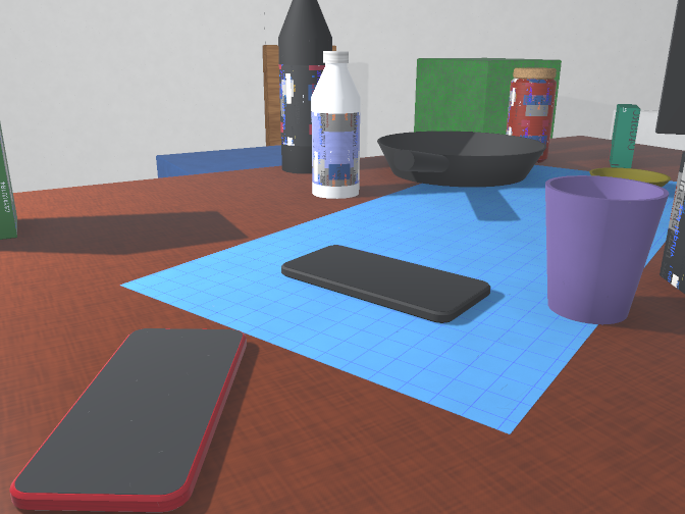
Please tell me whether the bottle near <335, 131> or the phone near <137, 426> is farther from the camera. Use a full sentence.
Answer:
Between the bottle near <335, 131> and the phone near <137, 426>, the object deeper in the scene is the bottle.
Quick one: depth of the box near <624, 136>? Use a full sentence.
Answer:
The z-distance from the camera to the box near <624, 136> is 36.1 inches.
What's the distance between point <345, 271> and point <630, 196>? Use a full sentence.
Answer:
Going straight from point <345, 271> to point <630, 196> covers 8.4 inches.
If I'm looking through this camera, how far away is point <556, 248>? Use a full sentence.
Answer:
Point <556, 248> appears at a camera distance of 15.9 inches.
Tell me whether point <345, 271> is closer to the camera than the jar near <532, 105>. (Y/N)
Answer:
Y
